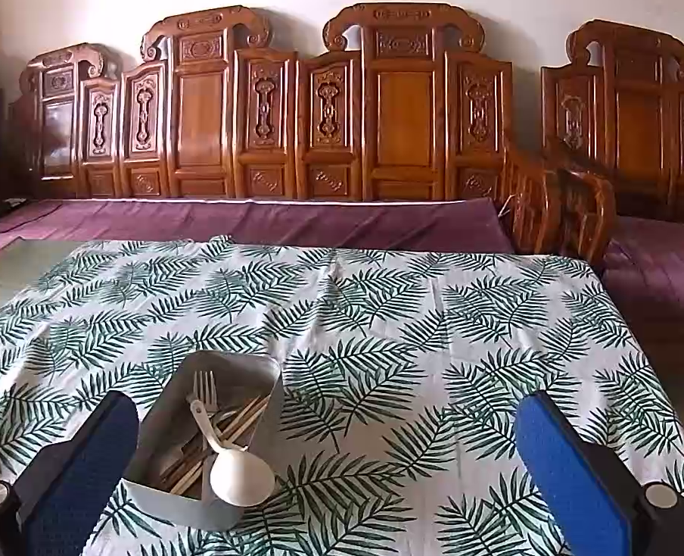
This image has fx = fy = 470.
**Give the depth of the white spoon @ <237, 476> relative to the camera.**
14.2 inches

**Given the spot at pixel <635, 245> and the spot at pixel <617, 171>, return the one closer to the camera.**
the spot at pixel <635, 245>

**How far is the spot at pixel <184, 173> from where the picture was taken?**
62.2 inches

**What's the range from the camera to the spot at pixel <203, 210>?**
56.6 inches

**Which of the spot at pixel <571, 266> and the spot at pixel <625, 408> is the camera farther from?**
the spot at pixel <571, 266>

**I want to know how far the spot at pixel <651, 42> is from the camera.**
45.7 inches

